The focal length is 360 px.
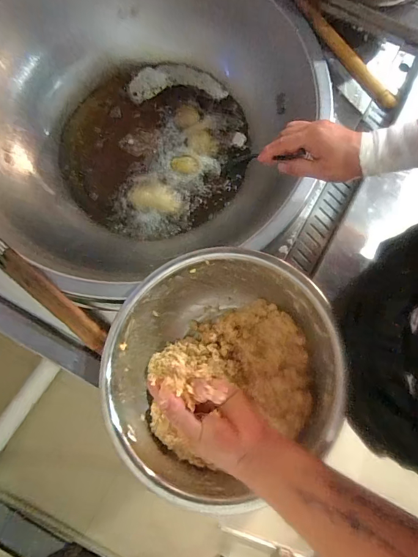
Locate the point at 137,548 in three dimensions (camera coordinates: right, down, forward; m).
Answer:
(-0.239, 0.949, 1.353)

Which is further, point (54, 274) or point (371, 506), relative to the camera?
point (54, 274)

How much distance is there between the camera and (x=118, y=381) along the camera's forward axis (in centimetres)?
59.7

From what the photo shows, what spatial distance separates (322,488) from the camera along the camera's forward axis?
1.191ft

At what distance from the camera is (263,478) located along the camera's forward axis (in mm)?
390

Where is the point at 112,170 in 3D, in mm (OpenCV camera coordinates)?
(-224, -263, 904)

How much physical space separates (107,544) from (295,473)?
126.2 centimetres

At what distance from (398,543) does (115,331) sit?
1.472 feet

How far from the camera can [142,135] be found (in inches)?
36.05

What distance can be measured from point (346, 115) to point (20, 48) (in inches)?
29.11

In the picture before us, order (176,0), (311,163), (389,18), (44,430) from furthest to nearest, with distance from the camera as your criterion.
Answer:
(44,430) → (176,0) → (389,18) → (311,163)

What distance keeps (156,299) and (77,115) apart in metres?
0.598

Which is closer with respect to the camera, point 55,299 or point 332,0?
point 55,299

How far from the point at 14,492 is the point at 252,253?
134.0 cm

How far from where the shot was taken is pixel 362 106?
0.725 m

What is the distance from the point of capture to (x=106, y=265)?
77.0 cm

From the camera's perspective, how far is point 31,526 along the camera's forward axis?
52.02 inches

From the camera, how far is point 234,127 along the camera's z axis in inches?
35.05

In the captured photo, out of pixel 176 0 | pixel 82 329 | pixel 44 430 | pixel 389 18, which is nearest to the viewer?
pixel 82 329

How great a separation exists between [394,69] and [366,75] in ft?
0.355

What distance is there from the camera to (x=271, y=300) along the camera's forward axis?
63.9 centimetres

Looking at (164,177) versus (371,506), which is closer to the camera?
(371,506)

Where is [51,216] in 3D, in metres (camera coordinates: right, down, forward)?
(-0.326, -0.135, 0.812)
